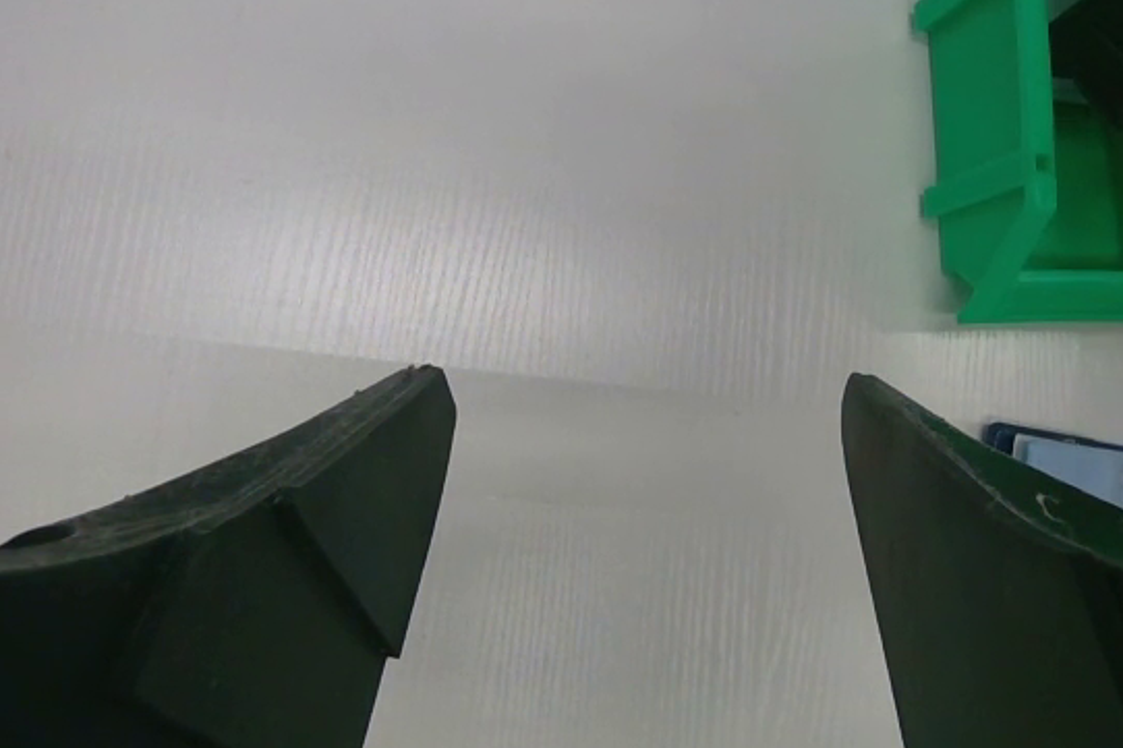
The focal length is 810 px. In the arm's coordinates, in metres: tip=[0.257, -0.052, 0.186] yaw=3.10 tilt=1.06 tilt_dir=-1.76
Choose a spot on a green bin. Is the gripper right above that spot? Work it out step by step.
Green bin: pixel (1076, 218)
Where the gripper would land: (546, 397)
Error right in the image ~ 0.250 m
Error up in the image ~ 0.089 m
Image right, in the arm's axes = (cos(yaw), sin(yaw)) = (cos(3.10), sin(3.10)) = (-0.999, 0.042)
Image up, in the arm's axes = (-sin(yaw), cos(yaw)) = (-0.042, -0.999)
Move = error right * image right + error up * image up = 0.250 * (-0.999, 0.042) + 0.089 * (-0.042, -0.999) = (-0.253, -0.078) m
Target = tip + move = (0.257, -0.052) + (-0.253, -0.078) = (0.004, -0.130) m
Distance to move = sqrt((-0.253)**2 + (-0.078)**2) = 0.265 m
Lined up (within 0.02 m)? 0.265 >= 0.02, so no
